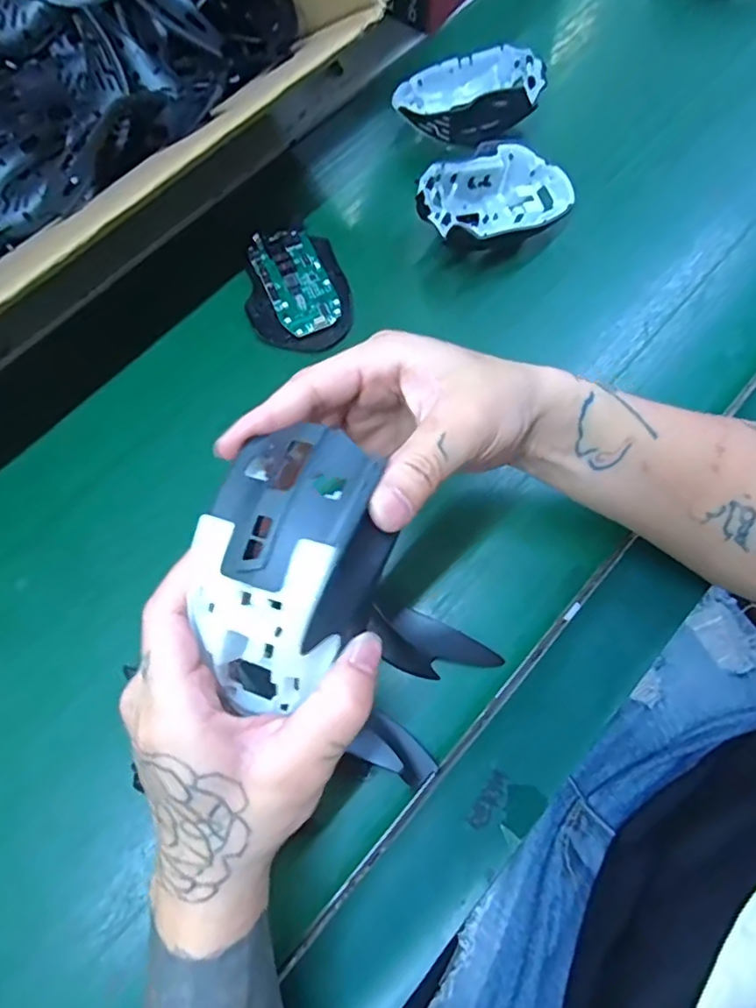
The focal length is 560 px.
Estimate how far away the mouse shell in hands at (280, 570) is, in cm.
21.5
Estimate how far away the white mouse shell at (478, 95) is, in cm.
44.4
